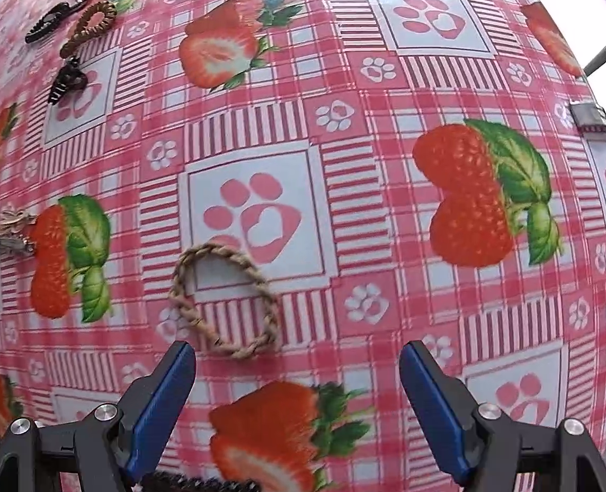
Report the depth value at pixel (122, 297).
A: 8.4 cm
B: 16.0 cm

B

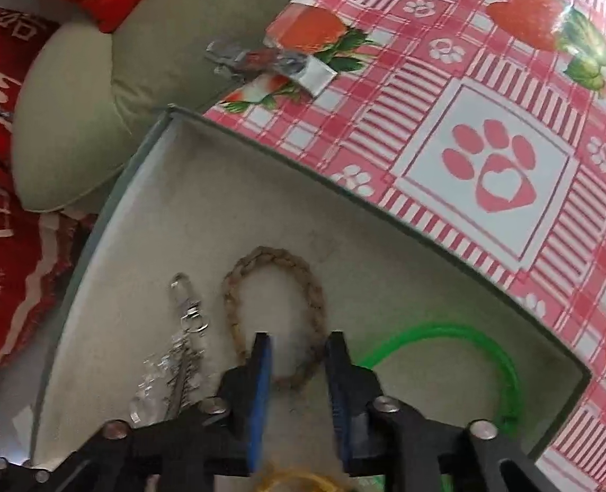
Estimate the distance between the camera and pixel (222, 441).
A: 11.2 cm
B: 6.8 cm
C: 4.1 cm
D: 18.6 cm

B

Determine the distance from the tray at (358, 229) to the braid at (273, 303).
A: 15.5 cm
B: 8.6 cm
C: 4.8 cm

C

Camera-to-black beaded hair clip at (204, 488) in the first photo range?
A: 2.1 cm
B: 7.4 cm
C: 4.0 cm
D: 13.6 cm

D

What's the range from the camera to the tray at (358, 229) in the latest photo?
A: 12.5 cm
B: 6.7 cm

A

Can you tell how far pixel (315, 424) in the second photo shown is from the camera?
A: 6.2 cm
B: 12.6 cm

B

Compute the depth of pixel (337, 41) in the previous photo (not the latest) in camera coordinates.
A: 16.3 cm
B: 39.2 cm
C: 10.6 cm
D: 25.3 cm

A

